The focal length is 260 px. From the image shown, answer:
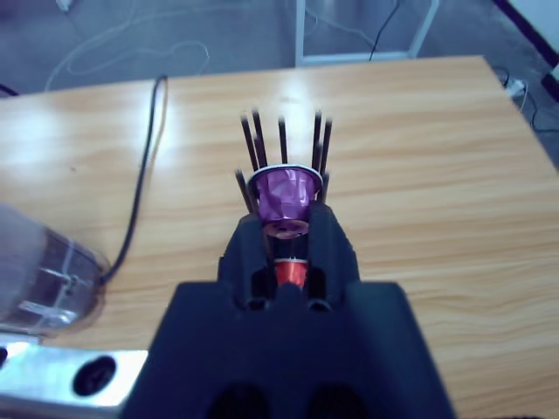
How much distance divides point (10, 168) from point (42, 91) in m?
1.883

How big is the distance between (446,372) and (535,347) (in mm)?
105

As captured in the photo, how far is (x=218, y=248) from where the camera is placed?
320 mm

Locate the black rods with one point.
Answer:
(284, 139)

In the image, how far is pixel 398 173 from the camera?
0.366 m

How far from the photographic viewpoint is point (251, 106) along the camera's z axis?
427 mm

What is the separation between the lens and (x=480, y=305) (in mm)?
286

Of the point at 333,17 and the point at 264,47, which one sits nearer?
the point at 264,47

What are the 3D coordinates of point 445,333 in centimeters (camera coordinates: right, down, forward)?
(16.9, 11.9, 27.5)

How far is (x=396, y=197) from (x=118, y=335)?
1.214 feet

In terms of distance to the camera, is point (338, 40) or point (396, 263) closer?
point (396, 263)

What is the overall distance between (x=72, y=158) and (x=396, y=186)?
1.567ft

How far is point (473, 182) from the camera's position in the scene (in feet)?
1.172

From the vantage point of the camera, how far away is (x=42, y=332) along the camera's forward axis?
0.832 ft

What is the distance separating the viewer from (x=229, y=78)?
459mm

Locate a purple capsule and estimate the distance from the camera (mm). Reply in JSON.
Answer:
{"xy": [291, 192], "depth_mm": 110}

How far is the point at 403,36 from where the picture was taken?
6.181 feet

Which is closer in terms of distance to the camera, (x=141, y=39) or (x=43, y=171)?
(x=43, y=171)

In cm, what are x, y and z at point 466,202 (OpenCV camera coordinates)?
(23.9, -2.5, 34.3)
